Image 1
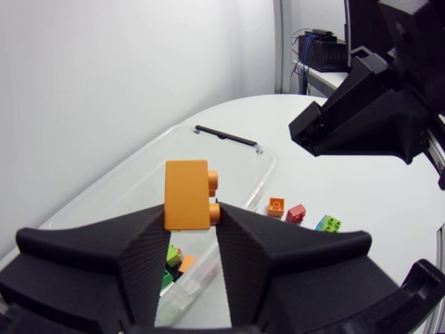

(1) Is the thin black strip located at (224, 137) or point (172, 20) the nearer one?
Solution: thin black strip located at (224, 137)
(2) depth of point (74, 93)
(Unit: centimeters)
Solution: 37.9
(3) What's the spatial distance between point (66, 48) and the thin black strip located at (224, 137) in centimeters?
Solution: 40.5
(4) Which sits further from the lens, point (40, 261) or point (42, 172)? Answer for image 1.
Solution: point (42, 172)
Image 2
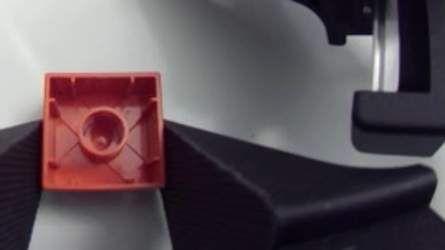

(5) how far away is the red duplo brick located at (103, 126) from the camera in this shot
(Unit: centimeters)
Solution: 9.9
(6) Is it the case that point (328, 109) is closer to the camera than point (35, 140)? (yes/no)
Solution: no
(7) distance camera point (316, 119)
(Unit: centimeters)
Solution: 14.1
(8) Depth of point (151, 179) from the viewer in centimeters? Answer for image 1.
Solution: 32.8
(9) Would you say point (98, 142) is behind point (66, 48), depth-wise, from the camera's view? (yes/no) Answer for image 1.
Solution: yes
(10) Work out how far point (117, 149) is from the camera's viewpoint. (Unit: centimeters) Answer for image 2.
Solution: 9.6
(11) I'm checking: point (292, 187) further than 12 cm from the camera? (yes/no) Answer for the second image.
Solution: no
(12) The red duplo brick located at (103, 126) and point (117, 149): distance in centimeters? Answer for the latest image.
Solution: 0.9
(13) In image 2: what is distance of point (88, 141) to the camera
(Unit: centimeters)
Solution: 10.1
